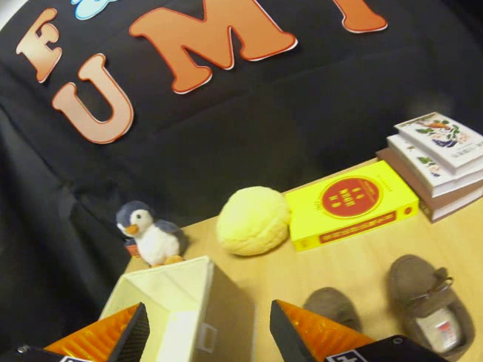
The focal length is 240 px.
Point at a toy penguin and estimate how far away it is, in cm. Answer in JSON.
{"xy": [159, 237], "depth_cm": 61.3}
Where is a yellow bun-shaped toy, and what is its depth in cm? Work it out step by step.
Location: (255, 213)
Edges: (217, 221), (289, 221)
Apparent size = 289 - 217 = 72 px
Actual size ≈ 14.7 cm
Distance from the camera = focal length * actual size / apparent size = 240 * 14.7 / 72 = 49.0 cm
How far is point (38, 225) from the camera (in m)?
0.82
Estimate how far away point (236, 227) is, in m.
0.47
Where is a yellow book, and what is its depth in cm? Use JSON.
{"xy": [360, 199], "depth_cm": 42.9}
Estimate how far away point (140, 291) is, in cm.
42.2
